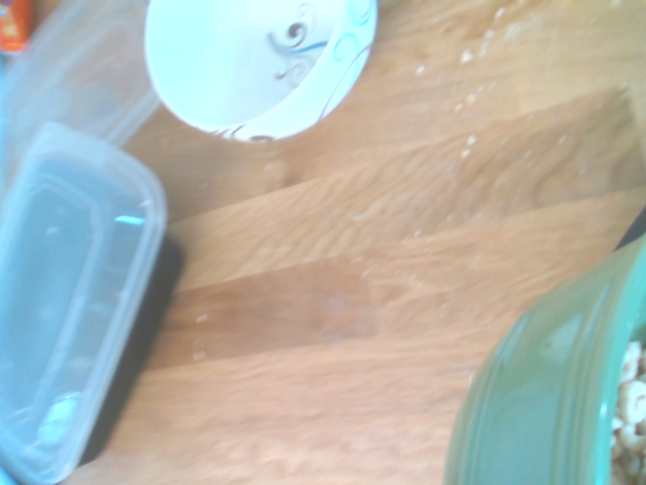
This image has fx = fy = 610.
Estimate depth: the white patterned bowl seen at (265, 62). A rough figure will do. -> 39 centimetres.
How far away does pixel (135, 239) sit from the point where this was shot? A rough figure will do. -> 36 centimetres.
From the camera, how far is pixel (314, 318)? A rough figure will do. -> 36 centimetres.
Is pixel (225, 255) set back farther from the camera than pixel (397, 162)? -> Yes.
Pixel (438, 405) vs pixel (154, 68): is the first one nearer the camera? -> Yes.
What's the distance from my viewpoint to pixel (45, 309)? A rough figure will do. -> 39 centimetres.
